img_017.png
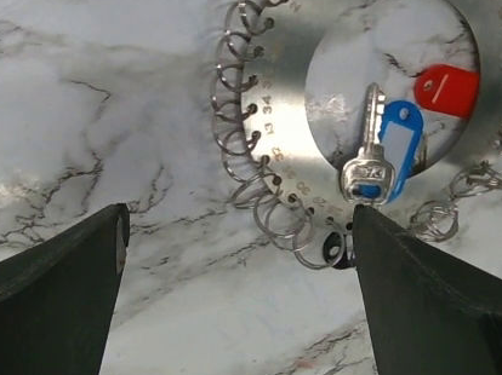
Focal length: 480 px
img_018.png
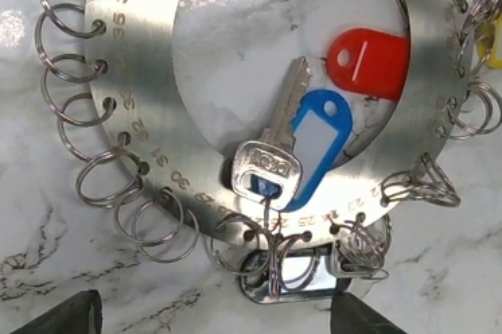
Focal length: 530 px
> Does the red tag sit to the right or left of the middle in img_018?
Right.
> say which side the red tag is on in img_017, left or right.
Right.
